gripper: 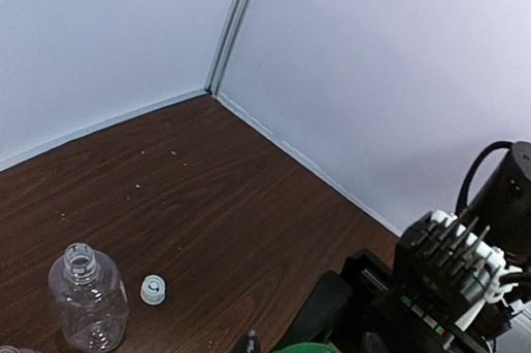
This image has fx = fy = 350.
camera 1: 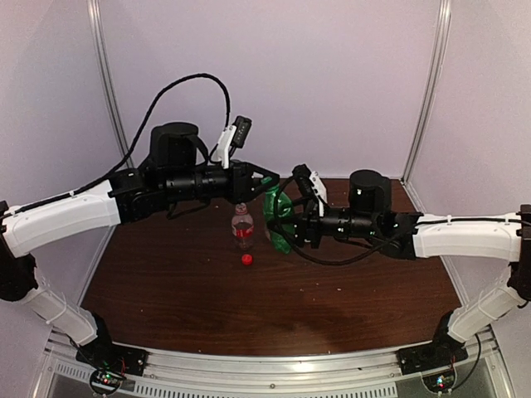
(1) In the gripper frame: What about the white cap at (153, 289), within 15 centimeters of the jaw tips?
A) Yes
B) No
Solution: B
